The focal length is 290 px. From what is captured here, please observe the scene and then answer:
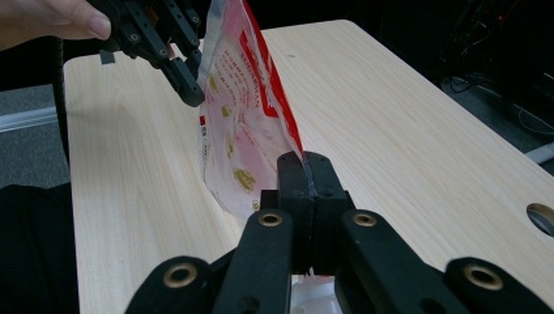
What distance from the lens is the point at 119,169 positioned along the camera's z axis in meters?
0.34

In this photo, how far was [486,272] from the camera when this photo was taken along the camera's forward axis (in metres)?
0.06

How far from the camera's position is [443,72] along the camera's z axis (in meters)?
1.60

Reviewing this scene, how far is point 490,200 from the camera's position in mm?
371

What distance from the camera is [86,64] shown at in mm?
470

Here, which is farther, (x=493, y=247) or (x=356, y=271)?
(x=493, y=247)

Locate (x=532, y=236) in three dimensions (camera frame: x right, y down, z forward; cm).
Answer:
(31.1, 9.7, 34.3)

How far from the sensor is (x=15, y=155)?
1.06 metres

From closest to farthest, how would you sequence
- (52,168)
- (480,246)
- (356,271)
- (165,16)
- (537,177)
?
(356,271) → (165,16) → (480,246) → (537,177) → (52,168)

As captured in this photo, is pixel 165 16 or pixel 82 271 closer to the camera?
pixel 165 16

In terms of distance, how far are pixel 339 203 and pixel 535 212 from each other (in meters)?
0.44

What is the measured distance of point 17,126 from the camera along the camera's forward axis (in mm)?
1134

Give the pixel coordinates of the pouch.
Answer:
(241, 124)

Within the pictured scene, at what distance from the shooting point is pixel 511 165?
1.371ft

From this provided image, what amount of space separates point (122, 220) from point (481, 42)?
6.712 ft

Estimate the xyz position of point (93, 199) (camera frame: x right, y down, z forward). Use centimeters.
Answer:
(-20.5, 4.8, 31.6)

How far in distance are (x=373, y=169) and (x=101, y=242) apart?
33.1 cm

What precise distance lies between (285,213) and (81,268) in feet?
0.94
